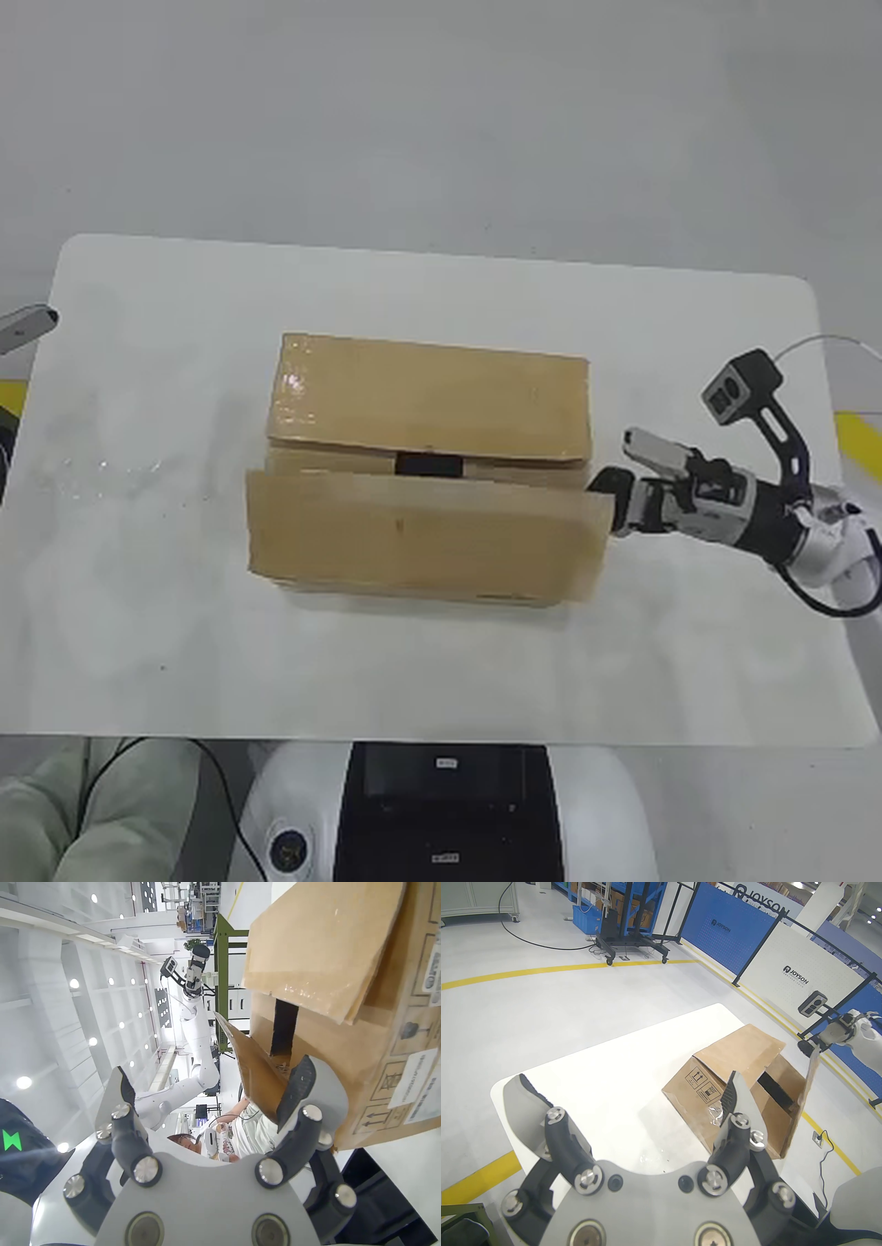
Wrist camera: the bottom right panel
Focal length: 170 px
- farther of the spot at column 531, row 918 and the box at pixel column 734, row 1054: the spot at column 531, row 918
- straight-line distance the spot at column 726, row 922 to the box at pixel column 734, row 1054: 3.38 meters
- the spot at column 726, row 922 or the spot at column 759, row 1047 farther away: the spot at column 726, row 922
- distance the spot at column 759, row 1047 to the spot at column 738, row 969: 3.11 meters
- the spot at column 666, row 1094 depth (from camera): 0.43 meters
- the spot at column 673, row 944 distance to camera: 3.18 meters
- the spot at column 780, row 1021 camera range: 2.60 meters
